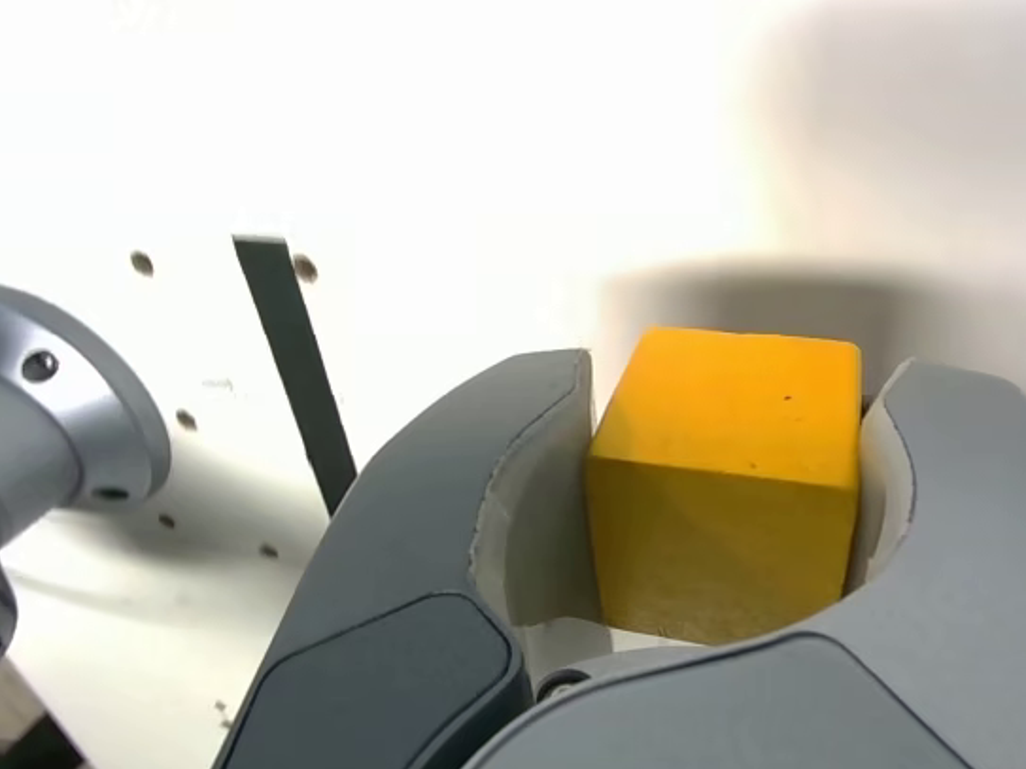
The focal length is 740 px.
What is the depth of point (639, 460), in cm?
10.4
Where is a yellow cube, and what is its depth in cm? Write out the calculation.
Position in the image: (732, 482)
Edges: (587, 479), (857, 496)
Span in the image = sqrt((857 - 587)^2 + (496 - 479)^2) = 271 px
True span: about 3.7 cm
Distance = focal length * true span / span in the image = 740 * 3.7 / 271 = 10.1 cm
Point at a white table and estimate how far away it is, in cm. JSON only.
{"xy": [465, 142], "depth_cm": 19.8}
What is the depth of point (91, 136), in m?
0.227
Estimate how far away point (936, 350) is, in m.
0.198
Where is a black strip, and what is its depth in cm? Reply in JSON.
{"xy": [295, 359], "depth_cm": 25.8}
